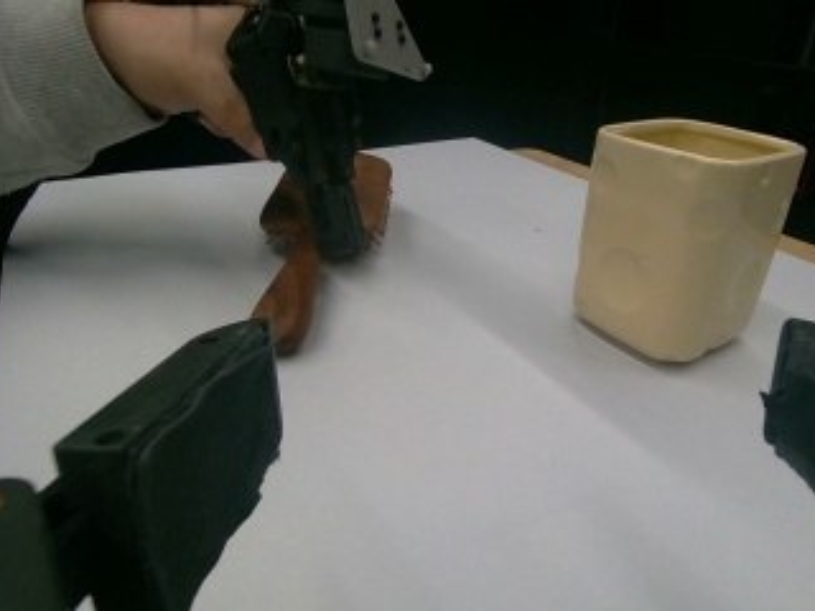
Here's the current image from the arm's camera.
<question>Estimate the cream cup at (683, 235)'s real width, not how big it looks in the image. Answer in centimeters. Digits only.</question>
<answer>9.7</answer>
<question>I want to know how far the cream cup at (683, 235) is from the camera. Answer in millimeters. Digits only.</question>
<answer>251</answer>
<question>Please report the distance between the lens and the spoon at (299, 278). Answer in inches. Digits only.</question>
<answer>11.9</answer>
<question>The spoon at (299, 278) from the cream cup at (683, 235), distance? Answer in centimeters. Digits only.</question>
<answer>19.9</answer>
